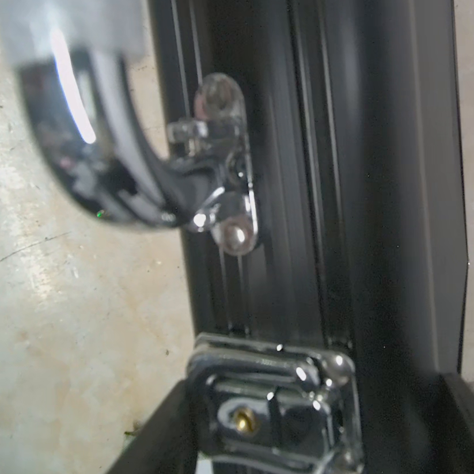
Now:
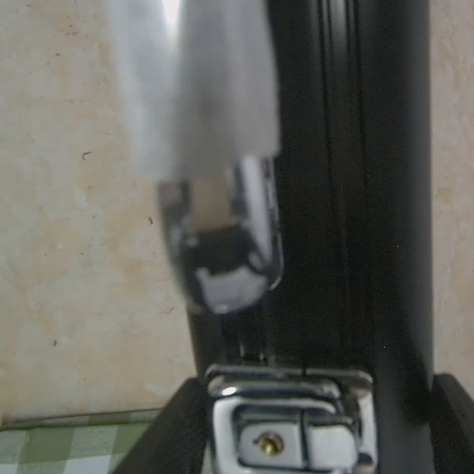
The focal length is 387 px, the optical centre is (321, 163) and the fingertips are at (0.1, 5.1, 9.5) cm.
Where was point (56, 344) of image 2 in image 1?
[168, 353]
